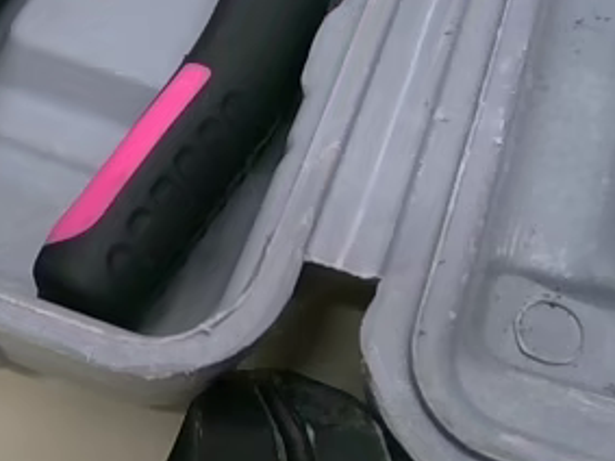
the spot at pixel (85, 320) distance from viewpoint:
7.7 cm
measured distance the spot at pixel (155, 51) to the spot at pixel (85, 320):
4.6 cm
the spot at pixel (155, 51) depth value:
11.1 cm
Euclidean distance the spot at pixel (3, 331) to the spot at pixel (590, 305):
6.4 cm
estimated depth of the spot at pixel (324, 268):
8.5 cm
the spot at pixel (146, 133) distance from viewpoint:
9.1 cm
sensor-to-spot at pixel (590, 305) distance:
10.0 cm
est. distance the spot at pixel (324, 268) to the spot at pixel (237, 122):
2.1 cm
